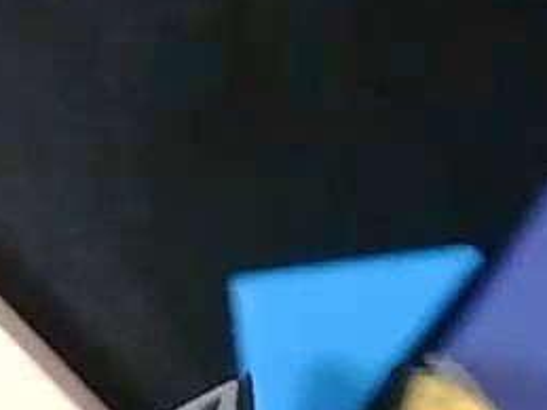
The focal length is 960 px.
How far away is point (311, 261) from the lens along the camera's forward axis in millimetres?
141

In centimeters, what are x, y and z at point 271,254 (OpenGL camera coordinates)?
(0.0, -0.7, -14.1)

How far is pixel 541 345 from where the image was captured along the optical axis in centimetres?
13.0

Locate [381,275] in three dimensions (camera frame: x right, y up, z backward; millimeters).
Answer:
(15, -10, -132)

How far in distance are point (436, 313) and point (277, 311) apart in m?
0.022

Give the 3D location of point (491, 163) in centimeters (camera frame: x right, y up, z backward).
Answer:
(3.2, 0.6, -14.1)

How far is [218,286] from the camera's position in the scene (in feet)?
0.463

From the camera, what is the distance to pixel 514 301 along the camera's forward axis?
13.0cm

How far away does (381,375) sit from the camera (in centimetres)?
13.2

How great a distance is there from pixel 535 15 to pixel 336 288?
0.049m

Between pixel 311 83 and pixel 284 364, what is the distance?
4.1cm

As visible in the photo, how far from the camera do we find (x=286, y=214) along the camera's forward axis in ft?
0.462

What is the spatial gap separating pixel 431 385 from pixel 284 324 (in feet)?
0.077

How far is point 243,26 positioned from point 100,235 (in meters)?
0.037

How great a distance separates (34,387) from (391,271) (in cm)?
5.3

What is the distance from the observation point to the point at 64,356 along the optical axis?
0.141 m

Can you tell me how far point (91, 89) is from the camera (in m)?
0.142

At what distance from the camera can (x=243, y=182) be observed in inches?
5.55
